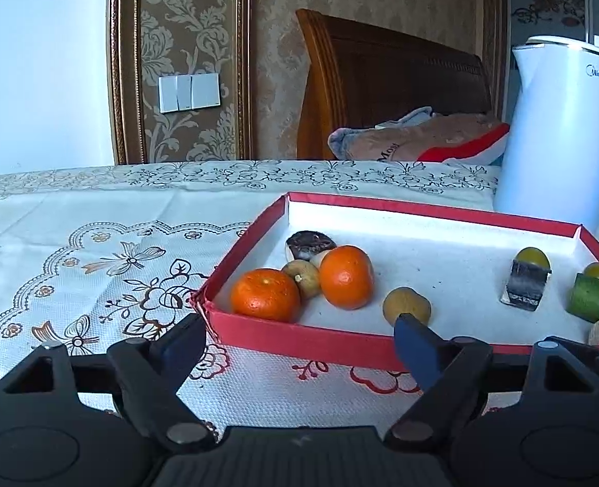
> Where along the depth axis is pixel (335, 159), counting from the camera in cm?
Close to 119.1 cm.
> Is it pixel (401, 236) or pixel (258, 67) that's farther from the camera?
Looks like pixel (258, 67).
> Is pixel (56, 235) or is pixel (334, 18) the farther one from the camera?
Pixel (334, 18) is further away.
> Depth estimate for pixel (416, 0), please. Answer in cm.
It's about 157.9 cm away.
